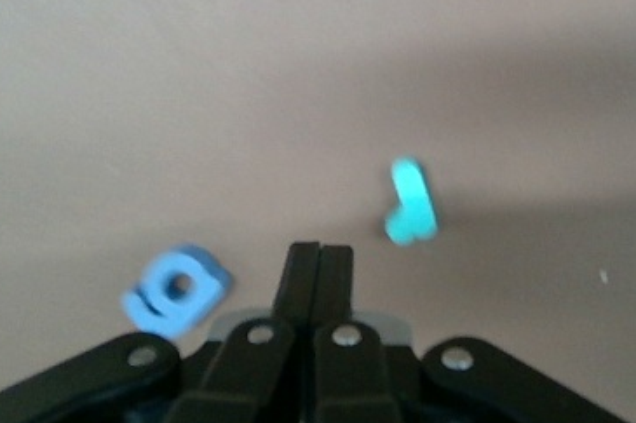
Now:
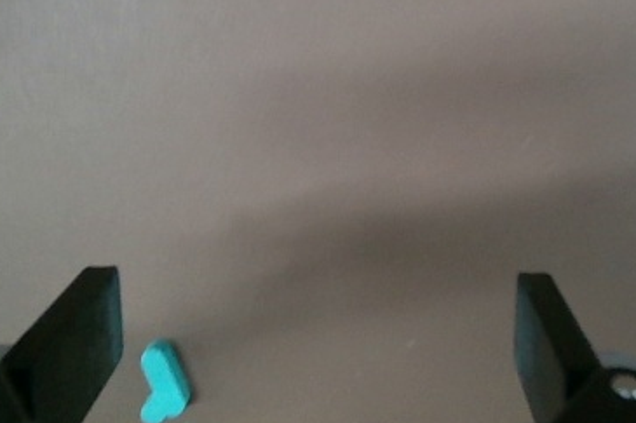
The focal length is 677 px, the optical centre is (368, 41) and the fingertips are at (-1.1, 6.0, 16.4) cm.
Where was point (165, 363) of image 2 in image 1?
[416, 179]
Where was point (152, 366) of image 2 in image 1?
[402, 178]
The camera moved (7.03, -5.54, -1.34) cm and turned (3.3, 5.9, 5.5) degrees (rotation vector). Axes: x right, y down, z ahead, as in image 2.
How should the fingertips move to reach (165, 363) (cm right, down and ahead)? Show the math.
Same point in image 1: (416, 179)
Lens distortion: small
Without the rotation = (416, 179) rotated by (-3.3, -5.9, -5.5) degrees = (361, 218)
Parallax in x = 361 - 165 = 196 px
Pixels from centre = 361 - 368 = -7 px
Depth = (focal length * move right - pixels from centre * move ahead) / parallax = (677 * 7.03 - (-7) * (-1.34)) / 196 = (4759.31 - 9.38) / 196 = 4749.93 / 196 = 24.2 cm
Right of the camera ≈ -7.3 cm
Down from the camera ≈ 11.7 cm
Offset = (right, down, depth) - fingertips = (-7.3, 11.7, 24.2) - (-1.1, 6.0, 16.4) = (-6.2, 5.7, 7.8) cm
Is that point where the fingertips would close? no
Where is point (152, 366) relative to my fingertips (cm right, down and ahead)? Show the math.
Same point in image 1: (402, 178)
Lens distortion: small
Without the rotation = (402, 178) rotated by (-3.3, -5.9, -5.5) degrees = (347, 218)
Parallax in x = 347 - 152 = 195 px
Pixels from centre = 347 - 368 = -21 px
Depth = (focal length * move right - pixels from centre * move ahead) / parallax = (677 * 7.03 - (-21) * (-1.34)) / 195 = (4759.31 - 28.14) / 195 = 4731.17 / 195 = 24.3 cm
Right of the camera = (x - centre x) * depth / focal length = (152 - 368) * 24.3 / 677 = -7.8 cm
Down from the camera = (y - centre y) * depth / focal length = (366 - 41) * 24.3 / 677 = 11.7 cm
Offset = (right, down, depth) - fingertips = (-7.8, 11.7, 24.3) - (-1.1, 6.0, 16.4) = (-6.7, 5.7, 7.9) cm
Is that point where the fingertips would close? no
